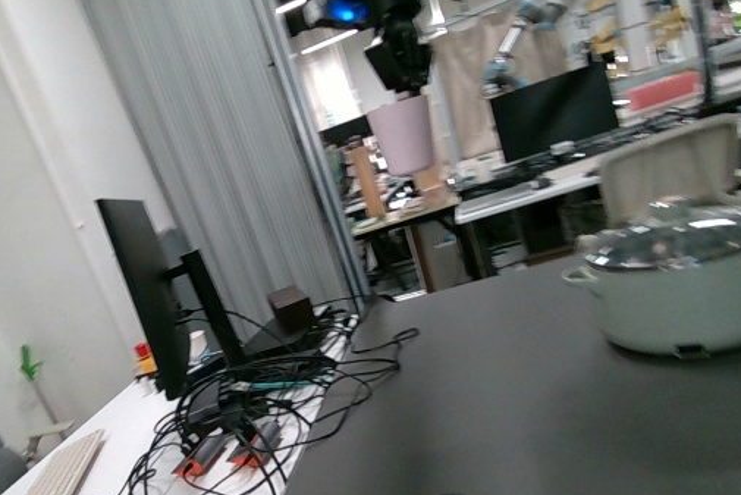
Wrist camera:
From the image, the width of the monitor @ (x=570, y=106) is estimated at 29.0 cm.
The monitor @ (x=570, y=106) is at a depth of 269.8 cm.
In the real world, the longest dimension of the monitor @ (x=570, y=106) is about 56.5 cm.
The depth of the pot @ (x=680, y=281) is 70.4 cm.
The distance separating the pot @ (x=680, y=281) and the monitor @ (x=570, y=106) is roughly 234.9 cm.
